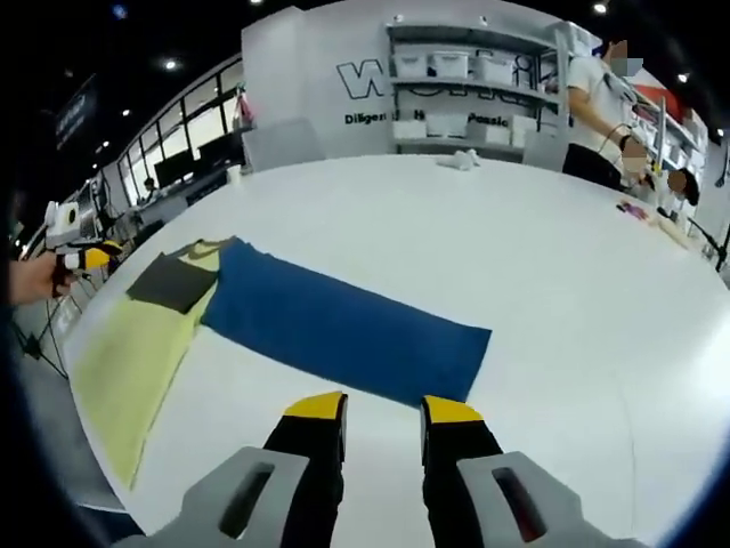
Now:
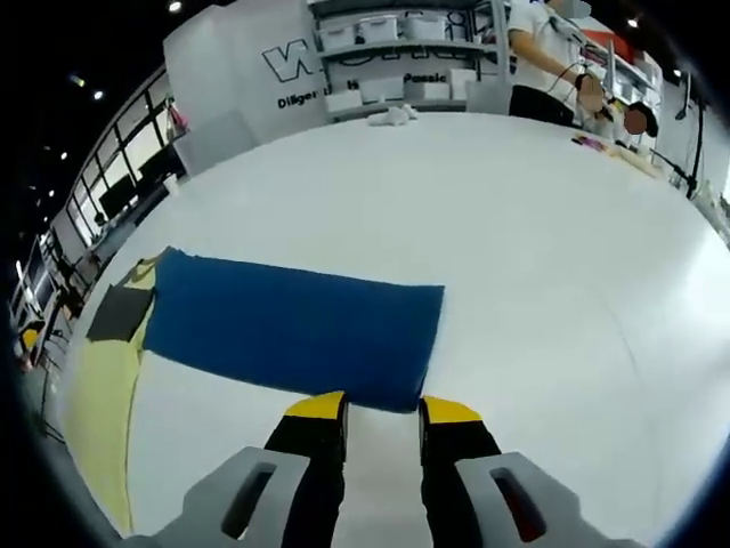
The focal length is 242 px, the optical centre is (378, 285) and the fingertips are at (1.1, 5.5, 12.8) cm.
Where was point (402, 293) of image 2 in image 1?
[452, 329]
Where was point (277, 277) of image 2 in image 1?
[340, 290]
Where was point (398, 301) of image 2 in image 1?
[447, 335]
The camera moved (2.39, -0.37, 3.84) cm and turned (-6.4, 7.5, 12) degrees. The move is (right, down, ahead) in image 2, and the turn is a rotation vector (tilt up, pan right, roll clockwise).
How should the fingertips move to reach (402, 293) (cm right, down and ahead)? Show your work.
Same point in image 1: (452, 329)
Lens distortion: too large to triangulate
Estimated depth ≈ 17.2 cm
Right of the camera = (x − centre x) × depth / focal length = (402 − 378) × 17.2 / 242 = 1.7 cm
Down from the camera = (y − centre y) × depth / focal length = (293 − 285) × 17.2 / 242 = 0.6 cm
From the fingertips = (right, down, depth) − fingertips = (1.7, 0.6, 17.2) − (1.1, 5.5, 12.8) = (0.6, -4.9, 4.4) cm
Between the fingers? no
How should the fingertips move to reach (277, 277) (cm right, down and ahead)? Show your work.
Same point in image 1: (340, 290)
Lens distortion: too large to triangulate
Estimated depth ≈ 20.4 cm
Right of the camera ≈ -9.1 cm
Down from the camera ≈ -0.7 cm
From the fingertips = (right, down, depth) − fingertips = (-9.1, -0.7, 20.4) − (1.1, 5.5, 12.8) = (-10.2, -6.2, 7.6) cm
Between the fingers? no
